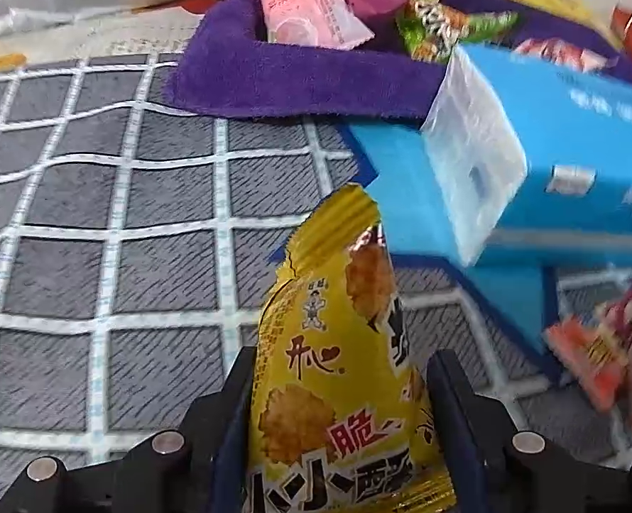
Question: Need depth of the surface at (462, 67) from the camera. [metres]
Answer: Its depth is about 0.159 metres.

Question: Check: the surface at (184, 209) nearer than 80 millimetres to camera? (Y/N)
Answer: N.

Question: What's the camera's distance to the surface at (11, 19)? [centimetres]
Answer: The camera is 26.1 centimetres from the surface at (11, 19).

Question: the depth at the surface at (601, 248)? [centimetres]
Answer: Its depth is about 15.2 centimetres.

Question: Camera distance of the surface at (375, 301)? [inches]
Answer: 3.5 inches from the camera.

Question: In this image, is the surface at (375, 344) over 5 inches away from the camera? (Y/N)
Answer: N.

